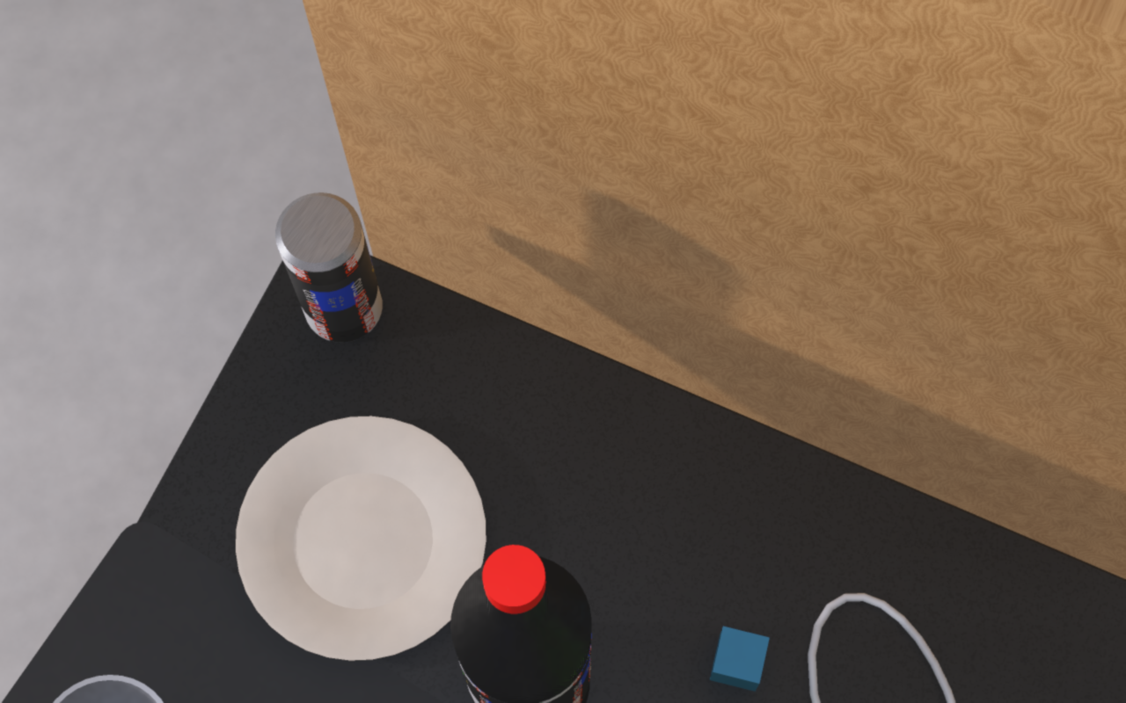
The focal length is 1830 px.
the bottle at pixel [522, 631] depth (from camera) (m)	0.922
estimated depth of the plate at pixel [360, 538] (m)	1.184
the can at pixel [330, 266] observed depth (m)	1.111
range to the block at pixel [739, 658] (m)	1.130
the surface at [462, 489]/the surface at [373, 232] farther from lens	surface at [373, 232]
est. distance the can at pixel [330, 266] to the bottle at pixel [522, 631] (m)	0.296
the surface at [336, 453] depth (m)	1.196
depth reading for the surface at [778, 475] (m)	1.200
